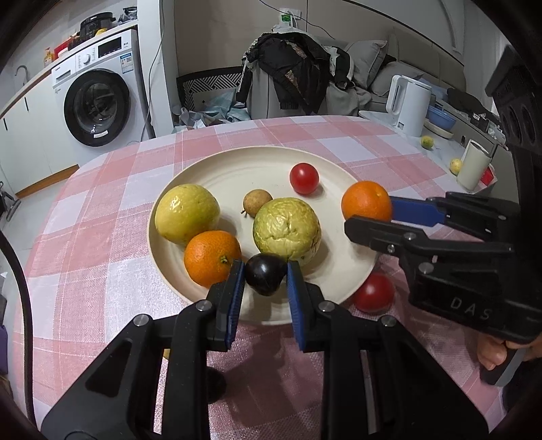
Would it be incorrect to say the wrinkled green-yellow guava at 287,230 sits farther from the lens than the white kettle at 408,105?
yes

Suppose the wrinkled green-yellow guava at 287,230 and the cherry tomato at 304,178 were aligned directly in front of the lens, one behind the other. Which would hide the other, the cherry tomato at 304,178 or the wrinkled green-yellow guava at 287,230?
the wrinkled green-yellow guava

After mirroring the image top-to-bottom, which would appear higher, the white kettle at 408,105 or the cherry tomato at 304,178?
the cherry tomato

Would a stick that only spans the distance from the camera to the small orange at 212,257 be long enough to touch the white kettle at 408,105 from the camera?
no

